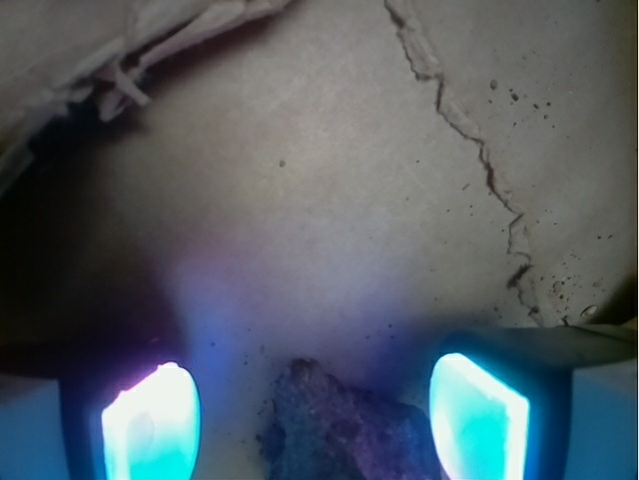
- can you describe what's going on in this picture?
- the camera looks down at a pale grayish-beige surface with a jagged line running down the right side and small dark specks scattered around. a torn, ragged edge shows at the upper left, and a dark, rough-looking lump sits at the bottom. two gripper fingers with bright cyan-white glowing areas come in at the lower left and lower right.
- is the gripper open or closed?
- it's open, with a wide gap between the two fingers.
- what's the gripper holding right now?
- nothing that i can see
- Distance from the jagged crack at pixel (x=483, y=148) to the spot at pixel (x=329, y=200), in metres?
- 0.038 m
